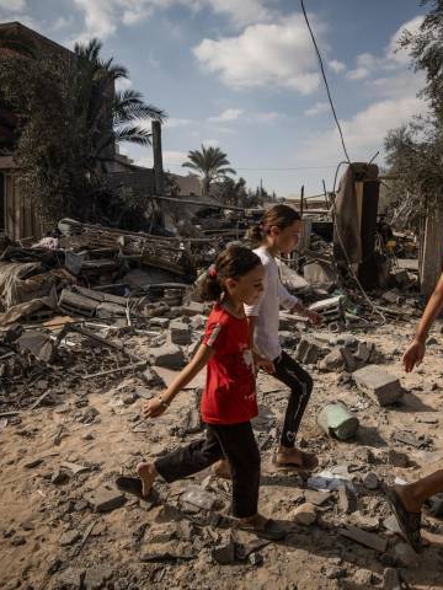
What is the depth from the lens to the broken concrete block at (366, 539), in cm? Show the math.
Edges: (339, 528), (387, 548)
Actual size across the view ≈ 27.8 cm
Size in the image = √((387 - 339)² + (548 - 528)²) = 52 px
Focal length ≈ 430 px
Depth = focal length × actual size / size in the image = 430 × 27.8 / 52 = 229.9 cm
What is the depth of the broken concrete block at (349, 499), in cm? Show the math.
Edges: (347, 484), (348, 514)
Actual size across the view ≈ 17.9 cm
Size in the image = √((348 - 347)² + (514 - 484)²) = 30 px
Depth = focal length × actual size / size in the image = 430 × 17.9 / 30 = 256.6 cm
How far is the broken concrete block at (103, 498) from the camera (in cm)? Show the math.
Edges: (85, 498), (126, 498)
Actual size across the view ≈ 24.6 cm
Size in the image = 126 - 85 = 41 px
Depth = focal length × actual size / size in the image = 430 × 24.6 / 41 = 258.0 cm
